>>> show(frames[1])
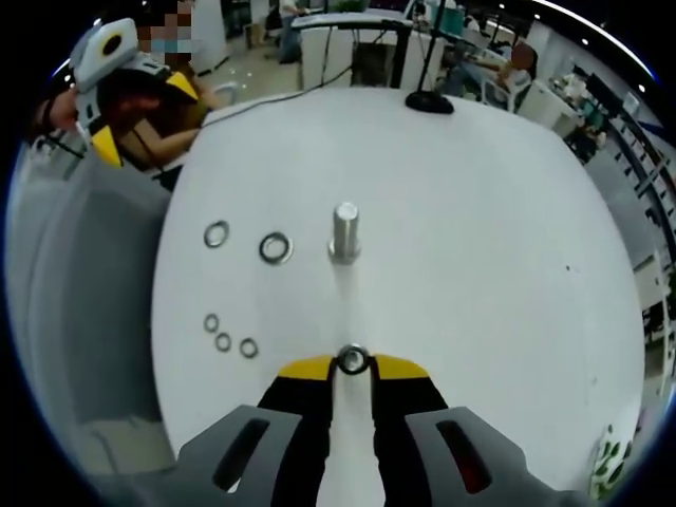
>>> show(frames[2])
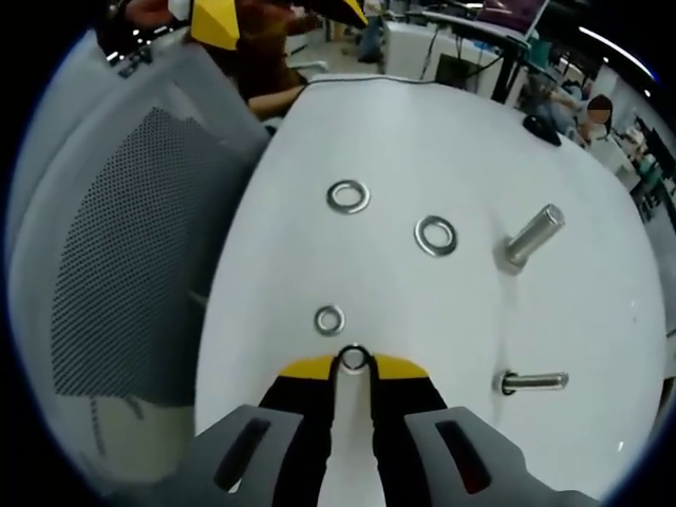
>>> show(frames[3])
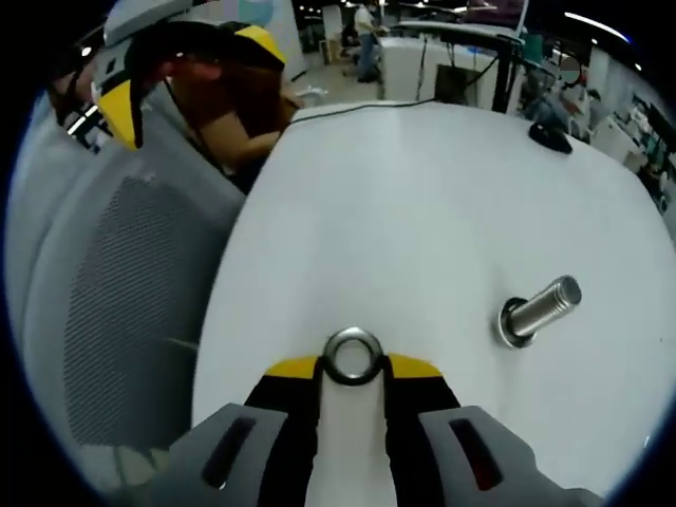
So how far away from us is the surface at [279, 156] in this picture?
0.267 meters
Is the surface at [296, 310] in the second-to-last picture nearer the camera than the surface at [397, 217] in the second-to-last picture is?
yes
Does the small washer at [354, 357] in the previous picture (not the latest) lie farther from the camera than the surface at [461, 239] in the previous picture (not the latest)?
no
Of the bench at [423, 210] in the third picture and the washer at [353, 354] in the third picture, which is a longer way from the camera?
the bench
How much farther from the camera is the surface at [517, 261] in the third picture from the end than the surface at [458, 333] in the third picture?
0.100 meters
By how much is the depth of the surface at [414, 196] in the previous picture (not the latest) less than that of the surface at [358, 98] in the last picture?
2.101 meters
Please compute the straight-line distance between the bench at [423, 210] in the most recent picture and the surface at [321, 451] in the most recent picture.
0.199 meters
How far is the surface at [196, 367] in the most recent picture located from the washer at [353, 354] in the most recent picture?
0.128 meters
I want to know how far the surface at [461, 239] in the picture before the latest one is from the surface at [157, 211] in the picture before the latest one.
0.240 meters
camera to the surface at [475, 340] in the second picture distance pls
0.129 meters
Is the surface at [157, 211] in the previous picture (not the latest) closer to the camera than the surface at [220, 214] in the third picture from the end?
yes
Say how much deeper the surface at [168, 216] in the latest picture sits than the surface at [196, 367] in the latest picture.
0.022 meters
